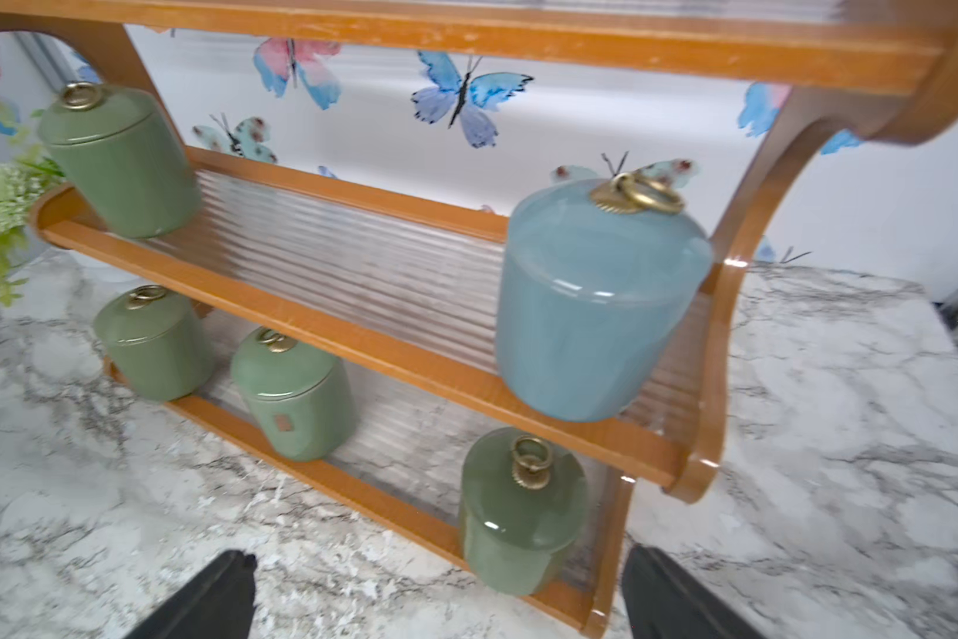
Tell me the move, in the camera's own directions (left/right, up/down, forward/back), that brings the sage green canister near (107, 138) to where the blue jar near (609, 258) is. Right 10.6 in; down 3.8 in; back 4.5 in.
Does the width of the blue jar exceed 2 in? Answer yes or no. Yes.
